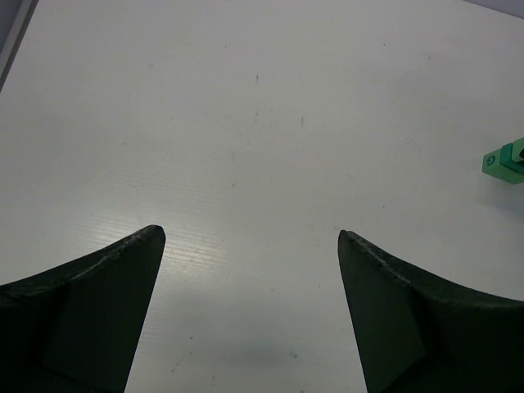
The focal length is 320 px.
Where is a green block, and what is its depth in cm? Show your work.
Location: (492, 167)
Endpoints: (487, 154), (511, 183)
Size in pixels = √((511 − 487)² + (183 − 154)²) = 38 px
True size ≈ 5.8 cm
Distance from the camera = focal length × true size / size in pixels = 320 × 5.8 / 38 = 48.8 cm
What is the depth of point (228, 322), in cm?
36.2
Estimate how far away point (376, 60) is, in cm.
49.5
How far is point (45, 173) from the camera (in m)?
0.361
